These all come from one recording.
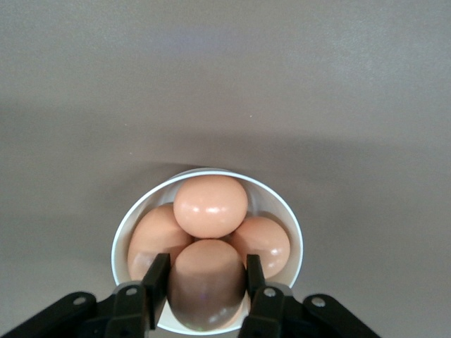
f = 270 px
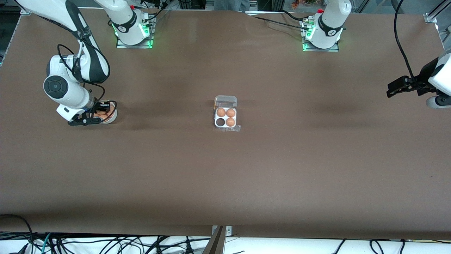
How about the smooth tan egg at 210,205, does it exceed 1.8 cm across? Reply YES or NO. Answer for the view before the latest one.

YES

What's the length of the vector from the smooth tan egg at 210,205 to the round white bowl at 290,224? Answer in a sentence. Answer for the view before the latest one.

The segment joining the smooth tan egg at 210,205 and the round white bowl at 290,224 has a length of 5.9 cm.

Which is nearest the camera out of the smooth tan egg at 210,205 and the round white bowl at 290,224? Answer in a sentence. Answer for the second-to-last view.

Out of the smooth tan egg at 210,205 and the round white bowl at 290,224, closest to the camera is the smooth tan egg.

